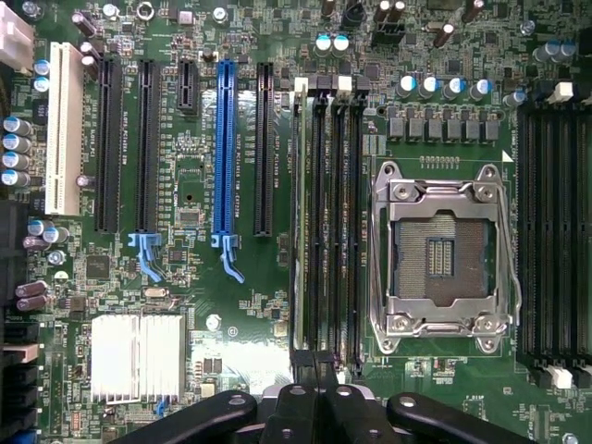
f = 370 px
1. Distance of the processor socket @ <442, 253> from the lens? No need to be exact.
Its depth is about 20 cm.
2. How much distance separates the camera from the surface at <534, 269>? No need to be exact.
About 20 cm from the camera.
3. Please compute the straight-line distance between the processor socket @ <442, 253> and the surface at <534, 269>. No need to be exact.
approx 5 cm
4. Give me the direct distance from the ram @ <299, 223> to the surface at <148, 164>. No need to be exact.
Around 9 cm.
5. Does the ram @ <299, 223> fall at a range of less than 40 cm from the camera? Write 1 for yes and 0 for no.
1
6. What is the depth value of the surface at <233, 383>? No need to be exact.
20 cm, roughly.
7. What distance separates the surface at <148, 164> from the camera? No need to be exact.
Approximately 19 cm.
